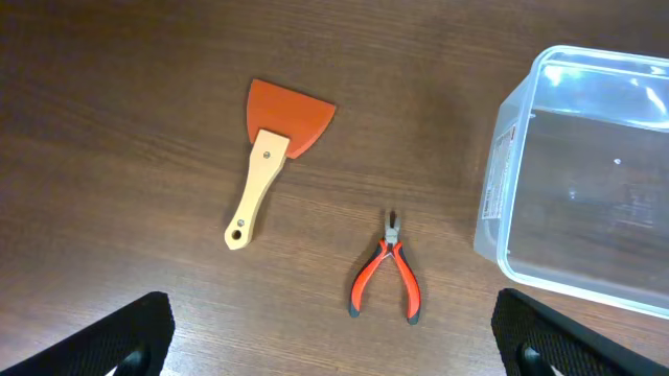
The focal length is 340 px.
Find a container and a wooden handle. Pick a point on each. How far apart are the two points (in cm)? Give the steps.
Container: at (572, 225), depth ~ 34.0 cm
Wooden handle: at (270, 146), depth ~ 35.8 cm
Difference in the image plane ~ 31.8 cm
Depth difference = 35.8 - 34.0 = 1.8 cm
Total distance = sqrt(difference in the image plane**2 + depth difference**2) = sqrt(31.8**2 + 1.8**2) = 31.9 cm
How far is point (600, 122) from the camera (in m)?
0.34
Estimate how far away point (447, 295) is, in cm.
34.4
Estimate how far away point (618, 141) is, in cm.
34.3
